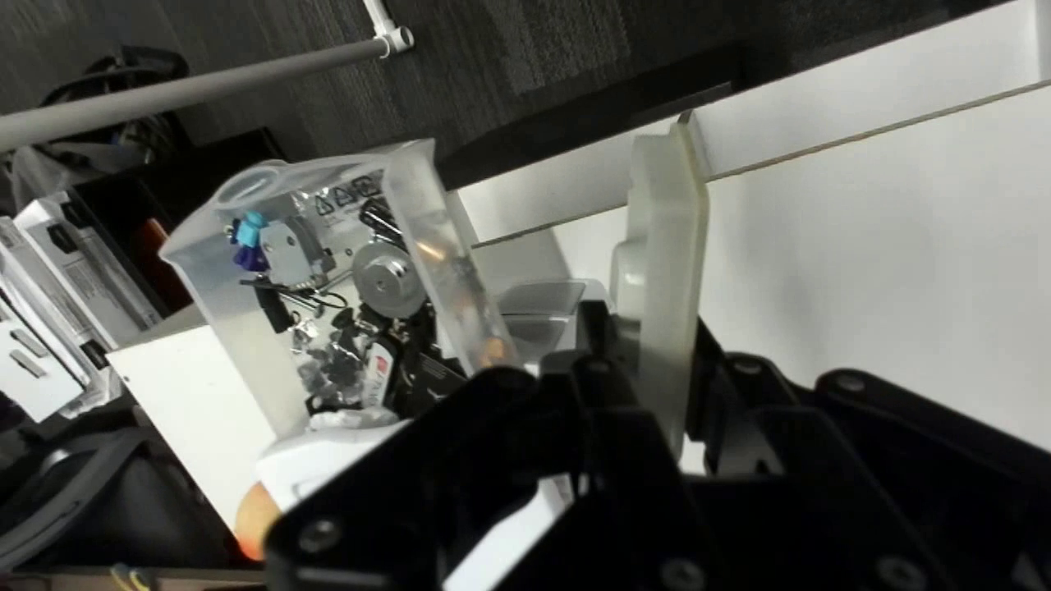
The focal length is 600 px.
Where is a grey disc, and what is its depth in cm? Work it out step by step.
Position in the image: (388, 284)
Opposite edges: (368, 244), (404, 317)
Size in pixels = sqrt((404 - 368)^2 + (317 - 244)^2) = 81 px
Physical size: about 4.3 cm
Distance = focal length * physical size / size in pixels = 600 * 4.3 / 81 = 31.9 cm
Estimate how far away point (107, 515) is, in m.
1.241
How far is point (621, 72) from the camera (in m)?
1.099
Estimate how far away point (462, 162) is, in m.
0.896
